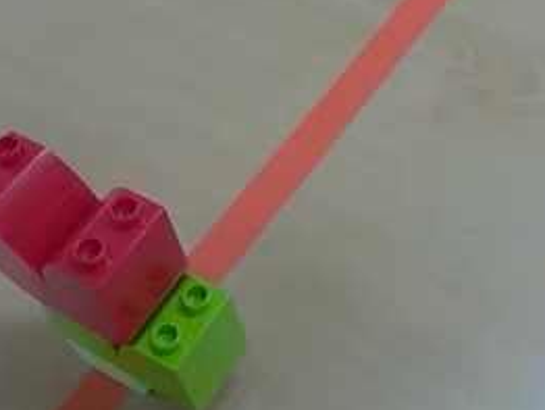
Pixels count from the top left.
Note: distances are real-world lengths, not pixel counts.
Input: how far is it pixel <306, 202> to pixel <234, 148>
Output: It comes to 4.9 cm.
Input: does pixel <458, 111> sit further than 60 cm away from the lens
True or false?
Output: False.
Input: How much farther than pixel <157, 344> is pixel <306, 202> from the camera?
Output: About 10.3 cm further away.
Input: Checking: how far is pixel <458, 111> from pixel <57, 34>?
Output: Straight line: 22.1 cm.
